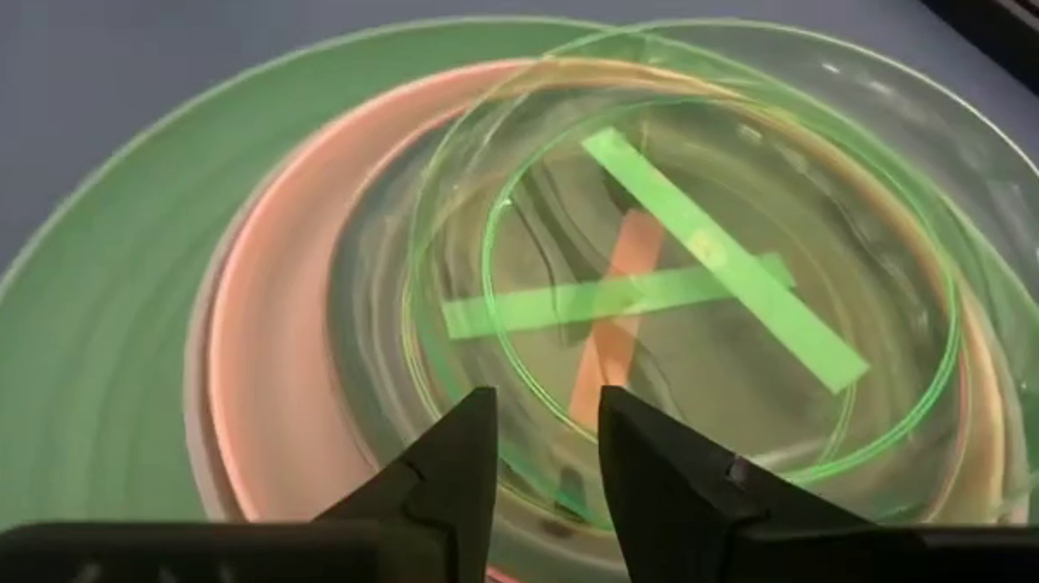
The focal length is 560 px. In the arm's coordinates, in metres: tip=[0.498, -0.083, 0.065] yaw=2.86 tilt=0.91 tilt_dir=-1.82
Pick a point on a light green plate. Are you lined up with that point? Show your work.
Light green plate: at (93, 379)
Where the gripper would land if lowered vertically: (539, 448)
Offset right in the picture ≈ -0.109 m
Offset up in the picture ≈ 0.016 m
Picture right, in the arm's axes = (cos(yaw), sin(yaw)) = (cos(2.86), sin(2.86)) = (-0.961, 0.278)
Picture up, in the arm's axes = (-sin(yaw), cos(yaw)) = (-0.278, -0.961)
Move = offset right · picture right + offset up · picture up = -0.109 · (-0.961, 0.278) + 0.016 · (-0.278, -0.961) = (0.100, -0.046) m
New position = tip + move = (0.498, -0.083) + (0.100, -0.046) = (0.598, -0.129) m
Length of the move = √(0.100² + (-0.046)²) = 0.110 m
Lined up (within 0.02 m)? 0.110 ≥ 0.02, so no
